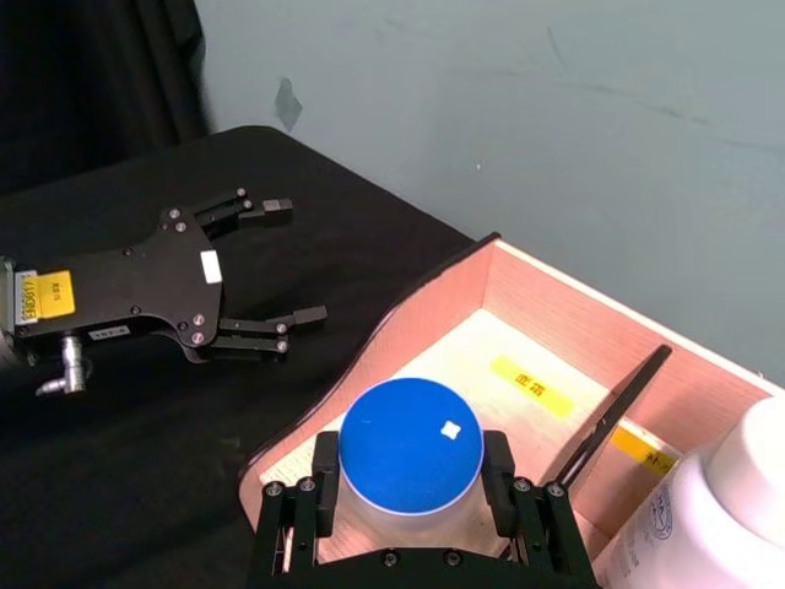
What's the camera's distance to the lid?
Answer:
~15.5 cm.
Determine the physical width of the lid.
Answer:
~4.6 cm.
